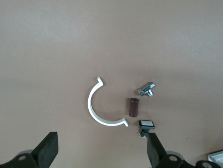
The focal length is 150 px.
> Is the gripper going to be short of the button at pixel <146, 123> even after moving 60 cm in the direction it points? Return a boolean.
false
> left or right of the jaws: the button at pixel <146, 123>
right
